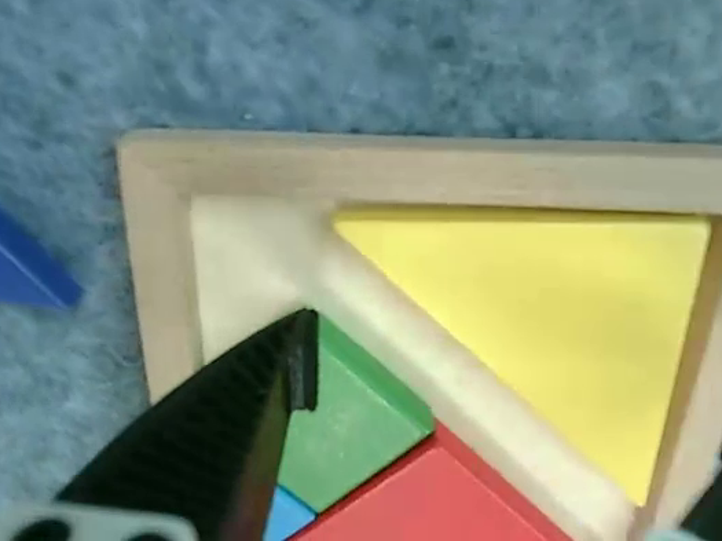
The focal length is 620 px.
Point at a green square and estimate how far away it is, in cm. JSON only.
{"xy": [369, 417], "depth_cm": 12.8}
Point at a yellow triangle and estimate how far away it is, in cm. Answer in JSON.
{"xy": [570, 303], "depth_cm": 12.1}
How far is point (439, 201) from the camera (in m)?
0.113
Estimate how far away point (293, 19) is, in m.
0.106
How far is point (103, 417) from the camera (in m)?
0.141
